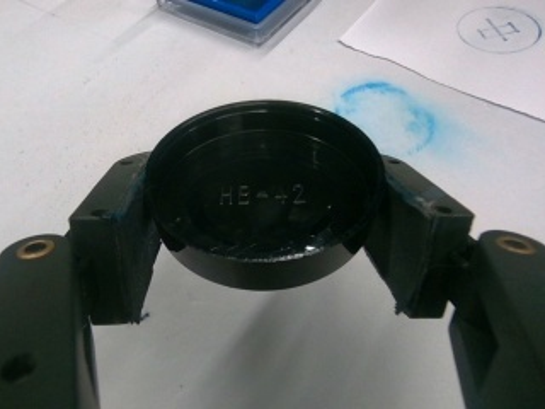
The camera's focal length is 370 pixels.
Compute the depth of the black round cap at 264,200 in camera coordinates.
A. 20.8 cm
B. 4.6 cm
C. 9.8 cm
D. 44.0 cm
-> C. 9.8 cm
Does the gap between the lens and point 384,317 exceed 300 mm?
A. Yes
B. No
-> B. No
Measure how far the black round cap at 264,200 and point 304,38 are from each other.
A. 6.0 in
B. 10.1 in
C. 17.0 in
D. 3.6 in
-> A. 6.0 in
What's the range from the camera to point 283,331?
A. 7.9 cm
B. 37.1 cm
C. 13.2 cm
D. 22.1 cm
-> C. 13.2 cm
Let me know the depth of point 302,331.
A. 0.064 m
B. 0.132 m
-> B. 0.132 m
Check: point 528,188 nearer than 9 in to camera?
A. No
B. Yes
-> B. Yes
